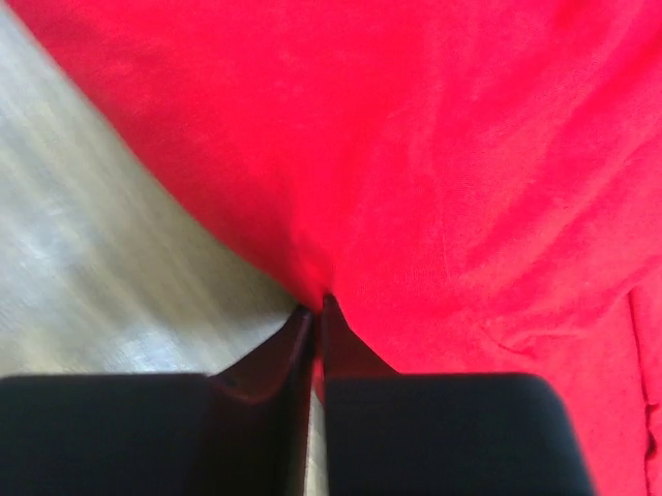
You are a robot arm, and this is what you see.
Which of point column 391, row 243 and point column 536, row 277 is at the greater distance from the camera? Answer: Point column 536, row 277.
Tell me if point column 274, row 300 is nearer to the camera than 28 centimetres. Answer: Yes.
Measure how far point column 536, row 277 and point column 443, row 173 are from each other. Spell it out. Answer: Eight centimetres.
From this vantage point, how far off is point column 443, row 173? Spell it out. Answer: Fifteen centimetres.
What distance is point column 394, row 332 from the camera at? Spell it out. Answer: Seventeen centimetres.
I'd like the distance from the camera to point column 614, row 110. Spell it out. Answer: Sixteen centimetres.
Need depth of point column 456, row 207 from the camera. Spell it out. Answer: Sixteen centimetres.
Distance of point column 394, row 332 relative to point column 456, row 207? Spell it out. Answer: Six centimetres.
